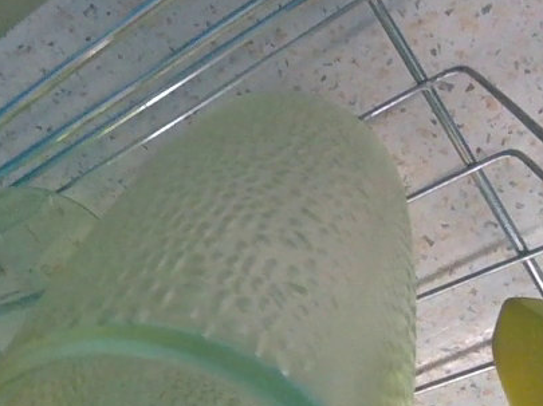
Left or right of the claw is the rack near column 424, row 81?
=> Right, as far as I can tell.
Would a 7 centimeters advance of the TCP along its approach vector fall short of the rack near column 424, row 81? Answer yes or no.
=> Yes.
